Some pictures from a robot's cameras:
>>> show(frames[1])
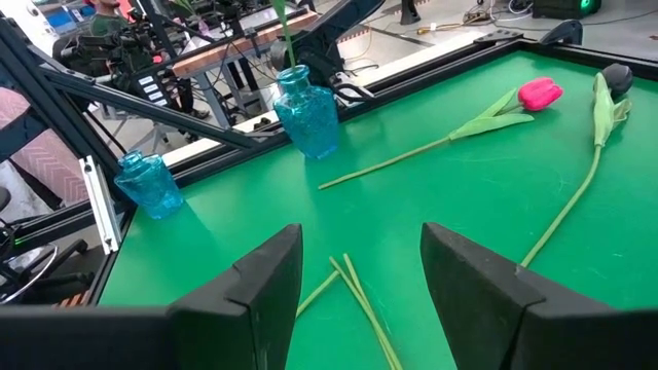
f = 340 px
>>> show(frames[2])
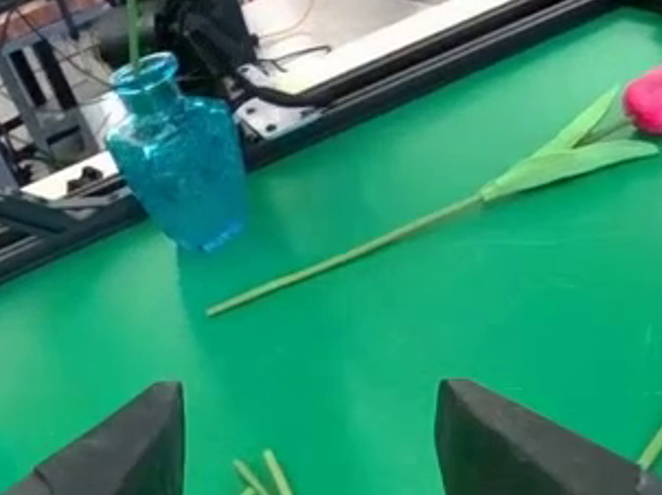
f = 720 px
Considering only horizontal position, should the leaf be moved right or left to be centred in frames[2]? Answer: left
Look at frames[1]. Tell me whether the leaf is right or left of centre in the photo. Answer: right
